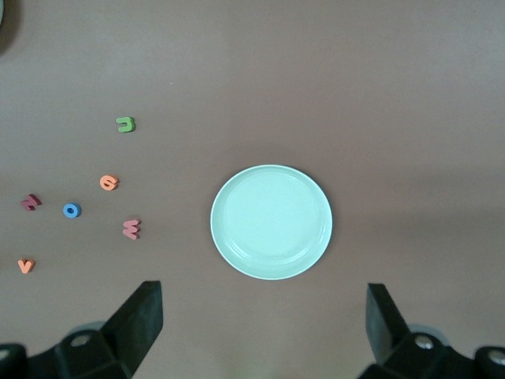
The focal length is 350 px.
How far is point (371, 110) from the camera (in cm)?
55.3
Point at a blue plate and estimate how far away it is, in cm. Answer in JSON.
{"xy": [271, 217], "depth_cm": 58.4}
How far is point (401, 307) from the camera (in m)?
0.614
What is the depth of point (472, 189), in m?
0.574
